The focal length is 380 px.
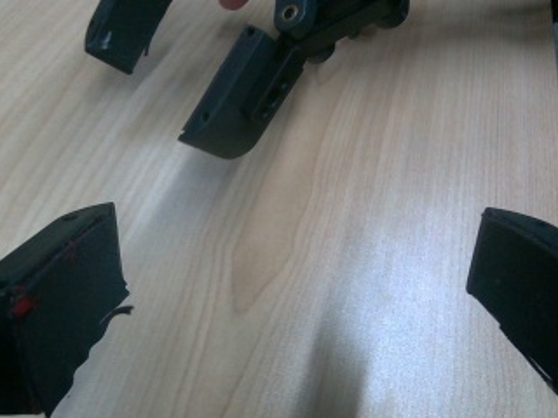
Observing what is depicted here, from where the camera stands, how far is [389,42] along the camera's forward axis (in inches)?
9.03

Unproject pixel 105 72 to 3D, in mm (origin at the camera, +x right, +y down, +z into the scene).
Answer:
(-93, -73, 197)

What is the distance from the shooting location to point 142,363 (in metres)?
0.130

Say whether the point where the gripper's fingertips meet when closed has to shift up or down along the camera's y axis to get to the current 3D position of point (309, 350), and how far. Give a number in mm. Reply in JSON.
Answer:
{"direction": "down", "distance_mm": 44}

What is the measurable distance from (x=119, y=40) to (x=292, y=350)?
0.150 metres

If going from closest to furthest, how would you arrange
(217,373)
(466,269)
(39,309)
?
(39,309)
(217,373)
(466,269)

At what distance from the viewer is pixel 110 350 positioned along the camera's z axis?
13.0 cm

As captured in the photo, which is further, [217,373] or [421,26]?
[421,26]

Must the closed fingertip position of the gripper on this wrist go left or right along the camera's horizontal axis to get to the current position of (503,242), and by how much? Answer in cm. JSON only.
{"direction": "right", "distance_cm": 4.4}

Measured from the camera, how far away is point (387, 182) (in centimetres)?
17.8

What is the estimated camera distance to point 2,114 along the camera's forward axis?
177mm

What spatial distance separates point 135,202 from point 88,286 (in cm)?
9.3

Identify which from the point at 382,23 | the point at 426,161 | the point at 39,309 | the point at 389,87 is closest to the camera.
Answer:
the point at 39,309

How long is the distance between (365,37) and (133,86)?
138 millimetres

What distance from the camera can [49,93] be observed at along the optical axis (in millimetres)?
187

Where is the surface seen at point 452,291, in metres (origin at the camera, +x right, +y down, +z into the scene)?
(0.069, 0.033, 0.154)

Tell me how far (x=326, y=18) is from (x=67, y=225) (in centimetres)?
8.5

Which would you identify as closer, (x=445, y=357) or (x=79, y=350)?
(x=79, y=350)

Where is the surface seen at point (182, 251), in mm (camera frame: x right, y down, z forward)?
(-39, 17, 152)

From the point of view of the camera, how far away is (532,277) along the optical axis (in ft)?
0.250

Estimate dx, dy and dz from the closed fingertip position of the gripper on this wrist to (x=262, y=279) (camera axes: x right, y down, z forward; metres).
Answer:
(-0.010, 0.020, 0.035)

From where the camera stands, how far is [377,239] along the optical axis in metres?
0.163

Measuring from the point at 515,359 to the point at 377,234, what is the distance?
67mm

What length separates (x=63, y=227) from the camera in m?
0.073

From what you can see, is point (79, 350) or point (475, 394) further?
point (475, 394)

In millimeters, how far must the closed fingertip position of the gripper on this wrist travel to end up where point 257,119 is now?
38

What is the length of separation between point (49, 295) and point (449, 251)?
0.491 feet
